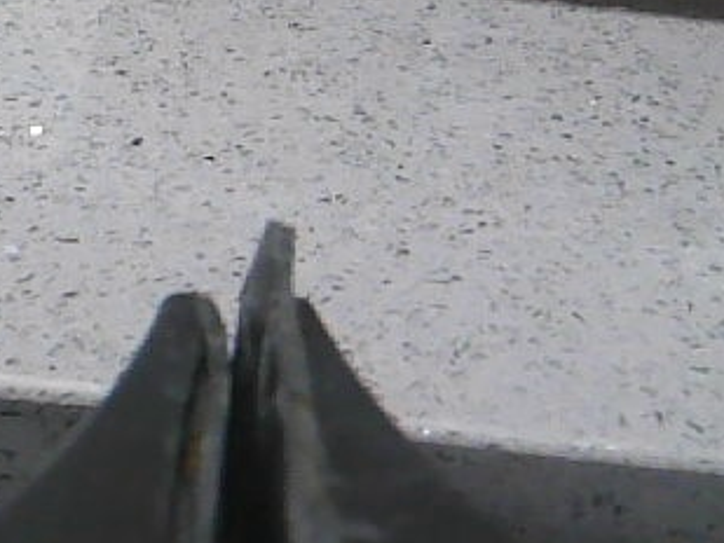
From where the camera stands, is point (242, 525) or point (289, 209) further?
point (289, 209)

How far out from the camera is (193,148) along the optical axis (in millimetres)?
234

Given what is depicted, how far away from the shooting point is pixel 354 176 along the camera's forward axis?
9.28 inches

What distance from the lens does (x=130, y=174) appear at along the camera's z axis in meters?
0.22

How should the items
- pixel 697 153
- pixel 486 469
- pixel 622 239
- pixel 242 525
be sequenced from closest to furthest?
1. pixel 242 525
2. pixel 486 469
3. pixel 622 239
4. pixel 697 153

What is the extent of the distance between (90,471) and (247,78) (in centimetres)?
19.1

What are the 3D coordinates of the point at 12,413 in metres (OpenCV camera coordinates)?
(-0.055, 0.022, 0.180)

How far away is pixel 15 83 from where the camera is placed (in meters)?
0.24

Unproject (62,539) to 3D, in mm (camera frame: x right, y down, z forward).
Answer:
(-17, 15, 68)

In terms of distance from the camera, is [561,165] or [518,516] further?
[561,165]

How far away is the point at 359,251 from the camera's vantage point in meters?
0.22

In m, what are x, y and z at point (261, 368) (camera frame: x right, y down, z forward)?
(-0.009, 0.008, 0.100)

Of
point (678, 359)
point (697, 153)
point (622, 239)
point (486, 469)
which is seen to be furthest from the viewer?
point (697, 153)

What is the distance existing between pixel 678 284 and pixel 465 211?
41 mm

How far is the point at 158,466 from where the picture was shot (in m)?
0.08

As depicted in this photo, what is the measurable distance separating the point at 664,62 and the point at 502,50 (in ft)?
0.14

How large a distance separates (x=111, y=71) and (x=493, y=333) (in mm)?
107

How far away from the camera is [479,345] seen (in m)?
0.20

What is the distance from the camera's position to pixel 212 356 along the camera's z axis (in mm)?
102

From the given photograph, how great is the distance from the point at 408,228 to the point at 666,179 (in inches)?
2.49

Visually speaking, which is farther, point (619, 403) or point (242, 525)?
point (619, 403)

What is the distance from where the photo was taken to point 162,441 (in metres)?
0.08

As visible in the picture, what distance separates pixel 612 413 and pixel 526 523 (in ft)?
0.07
